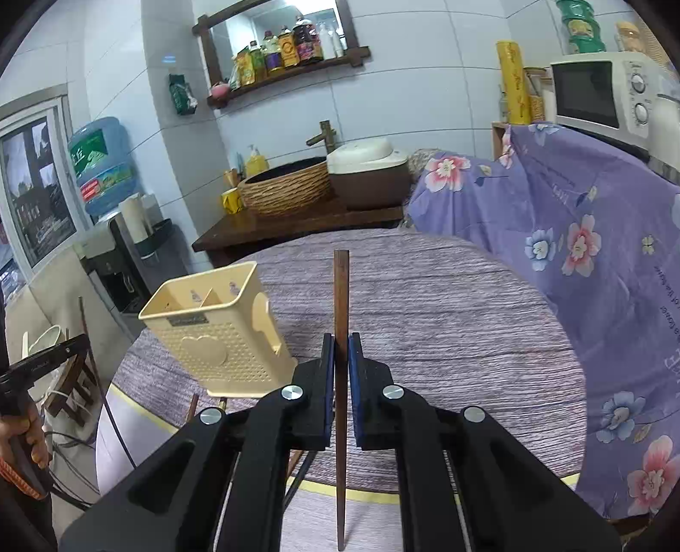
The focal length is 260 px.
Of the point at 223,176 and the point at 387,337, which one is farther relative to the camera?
the point at 223,176

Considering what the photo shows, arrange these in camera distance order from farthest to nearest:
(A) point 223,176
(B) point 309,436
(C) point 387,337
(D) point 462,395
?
(A) point 223,176, (C) point 387,337, (D) point 462,395, (B) point 309,436

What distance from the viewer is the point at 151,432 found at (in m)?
0.258

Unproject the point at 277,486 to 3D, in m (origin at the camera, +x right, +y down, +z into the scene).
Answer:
(-0.013, 0.045, 0.042)

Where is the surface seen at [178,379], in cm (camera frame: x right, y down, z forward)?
(-26.2, 16.7, 34.4)

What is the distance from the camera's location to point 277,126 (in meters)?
1.053

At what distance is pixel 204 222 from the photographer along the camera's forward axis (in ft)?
3.278

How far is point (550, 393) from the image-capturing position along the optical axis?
19.8 centimetres

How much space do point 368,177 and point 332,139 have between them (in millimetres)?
459

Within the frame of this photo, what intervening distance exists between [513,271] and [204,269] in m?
1.122

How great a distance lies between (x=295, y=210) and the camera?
858 mm

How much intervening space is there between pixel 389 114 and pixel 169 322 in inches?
44.19

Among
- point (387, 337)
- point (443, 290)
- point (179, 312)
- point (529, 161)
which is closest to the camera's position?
point (179, 312)

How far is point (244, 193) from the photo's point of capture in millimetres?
839

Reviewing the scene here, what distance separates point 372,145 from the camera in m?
0.665

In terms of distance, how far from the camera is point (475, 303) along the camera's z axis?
345 mm

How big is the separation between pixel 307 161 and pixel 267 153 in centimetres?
23.7

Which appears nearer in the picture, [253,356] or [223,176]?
[253,356]

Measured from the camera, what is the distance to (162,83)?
65.5 centimetres

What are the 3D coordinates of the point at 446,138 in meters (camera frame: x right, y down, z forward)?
(0.474, -0.608, 0.989)

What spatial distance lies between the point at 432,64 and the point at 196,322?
1227mm

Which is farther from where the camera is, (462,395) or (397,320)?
(397,320)
